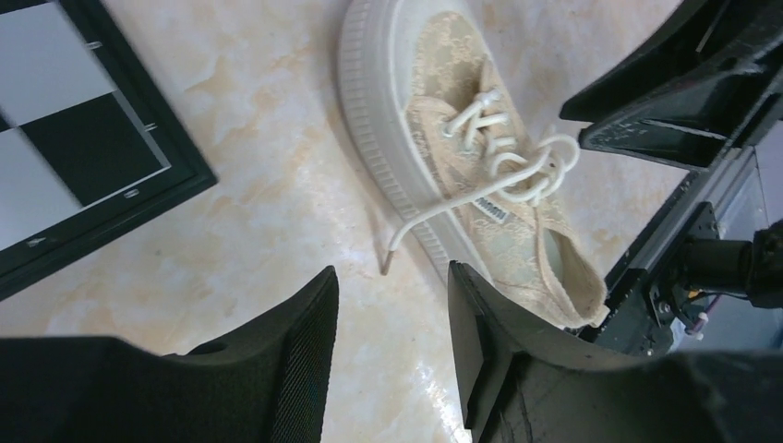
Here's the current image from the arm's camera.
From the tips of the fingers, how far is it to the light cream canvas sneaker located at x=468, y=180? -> 9.8 cm
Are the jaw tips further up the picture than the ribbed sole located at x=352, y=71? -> No
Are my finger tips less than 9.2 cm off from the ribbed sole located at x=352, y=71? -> No
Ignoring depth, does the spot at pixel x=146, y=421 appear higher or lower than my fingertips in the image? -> Lower
